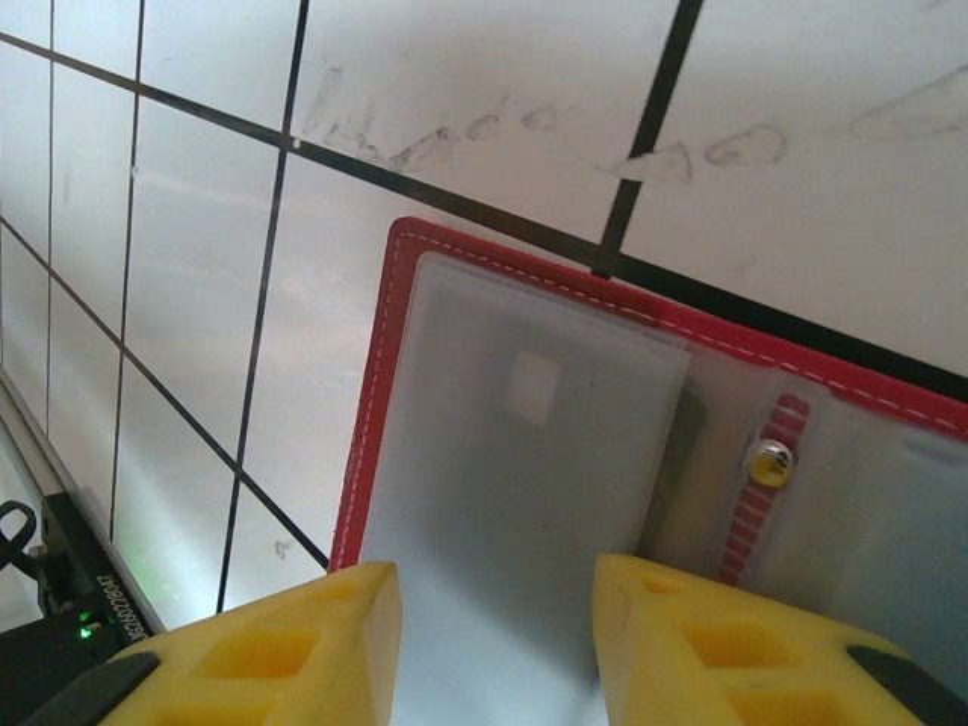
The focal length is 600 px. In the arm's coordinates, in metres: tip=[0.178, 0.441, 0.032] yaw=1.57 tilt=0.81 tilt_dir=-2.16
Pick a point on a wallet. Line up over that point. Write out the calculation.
Wallet: pixel (560, 416)
Going straight down, the gripper lands at: (544, 566)
Offset right in the picture ≈ 0.004 m
Offset up in the picture ≈ 0.026 m
Picture right, in the arm's axes = (cos(yaw), sin(yaw)) = (cos(1.57), sin(1.57)) = (0.001, 1.000)
Picture up, in the arm's axes = (-sin(yaw), cos(yaw)) = (-1.000, 0.001)
Move = offset right × picture right + offset up × picture up = 0.004 × (0.001, 1.000) + 0.026 × (-1.000, 0.001) = (-0.026, 0.004) m
Goal = tip + move = (0.178, 0.441) + (-0.026, 0.004) = (0.152, 0.445) m
Distance to move = √((-0.026)² + 0.004²) = 0.026 m
Already lined up (within 0.02 m)? 0.026 ≥ 0.02, so no
